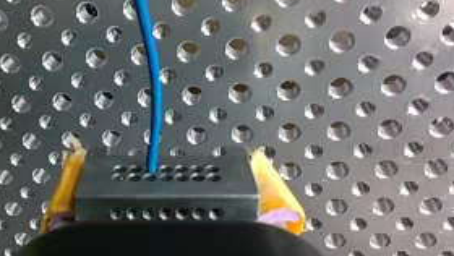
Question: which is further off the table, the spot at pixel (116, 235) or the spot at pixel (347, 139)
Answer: The spot at pixel (116, 235)

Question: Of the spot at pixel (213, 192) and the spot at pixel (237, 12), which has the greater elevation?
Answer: The spot at pixel (213, 192)

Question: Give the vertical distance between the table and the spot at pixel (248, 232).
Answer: 122 millimeters

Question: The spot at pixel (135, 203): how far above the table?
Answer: 111 millimeters

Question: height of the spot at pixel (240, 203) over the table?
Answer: 106 millimeters

